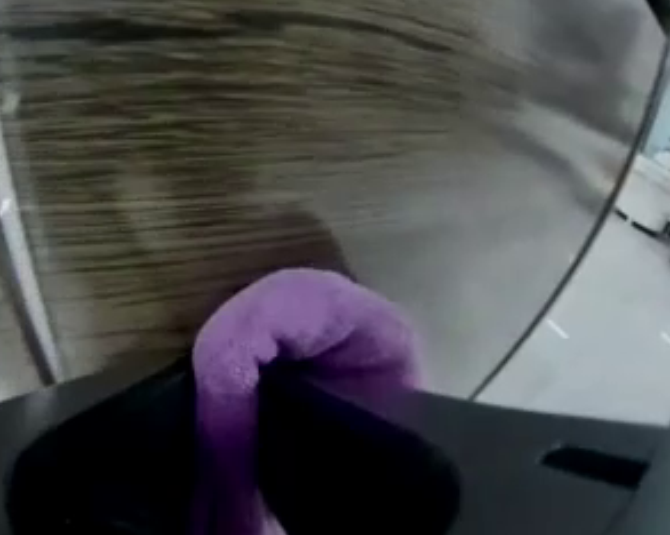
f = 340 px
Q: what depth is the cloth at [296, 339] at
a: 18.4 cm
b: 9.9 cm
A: b
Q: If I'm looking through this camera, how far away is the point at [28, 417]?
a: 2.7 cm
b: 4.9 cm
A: b
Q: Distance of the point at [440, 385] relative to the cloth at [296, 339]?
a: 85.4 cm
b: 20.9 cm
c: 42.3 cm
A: b
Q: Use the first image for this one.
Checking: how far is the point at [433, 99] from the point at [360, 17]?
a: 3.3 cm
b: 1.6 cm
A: a
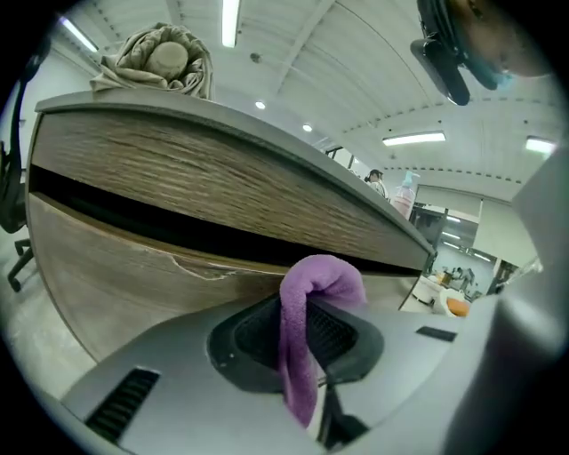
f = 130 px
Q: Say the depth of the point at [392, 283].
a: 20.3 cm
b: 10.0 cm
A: a
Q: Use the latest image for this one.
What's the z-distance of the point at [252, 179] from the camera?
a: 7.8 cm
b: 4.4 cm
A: a
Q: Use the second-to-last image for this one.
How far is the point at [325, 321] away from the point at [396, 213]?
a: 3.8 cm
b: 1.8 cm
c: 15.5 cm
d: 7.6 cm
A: a
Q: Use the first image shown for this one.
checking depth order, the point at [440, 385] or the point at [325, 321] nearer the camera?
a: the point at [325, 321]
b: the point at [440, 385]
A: a
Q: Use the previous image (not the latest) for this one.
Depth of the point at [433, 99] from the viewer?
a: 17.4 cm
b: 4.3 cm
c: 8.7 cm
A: c
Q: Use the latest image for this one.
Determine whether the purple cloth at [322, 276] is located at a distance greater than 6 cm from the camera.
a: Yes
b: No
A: a
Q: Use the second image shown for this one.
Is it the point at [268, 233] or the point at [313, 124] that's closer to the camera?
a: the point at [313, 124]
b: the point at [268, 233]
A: b
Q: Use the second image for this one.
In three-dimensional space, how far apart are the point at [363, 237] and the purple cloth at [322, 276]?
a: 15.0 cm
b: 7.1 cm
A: b
